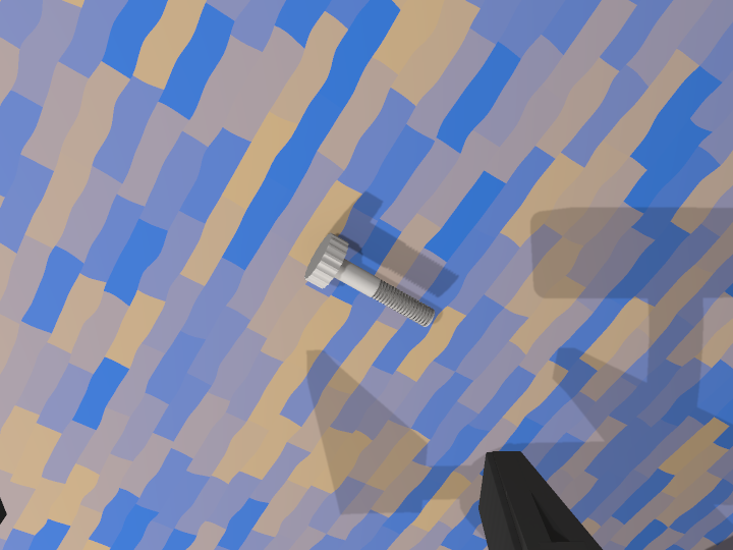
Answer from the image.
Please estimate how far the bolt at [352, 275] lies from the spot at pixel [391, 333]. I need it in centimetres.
3.8 cm
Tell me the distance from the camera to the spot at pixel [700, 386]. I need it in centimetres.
24.6 cm
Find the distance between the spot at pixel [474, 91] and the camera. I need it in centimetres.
19.0 cm
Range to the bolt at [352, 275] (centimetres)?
20.1 cm
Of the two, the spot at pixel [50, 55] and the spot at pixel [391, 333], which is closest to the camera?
the spot at pixel [50, 55]
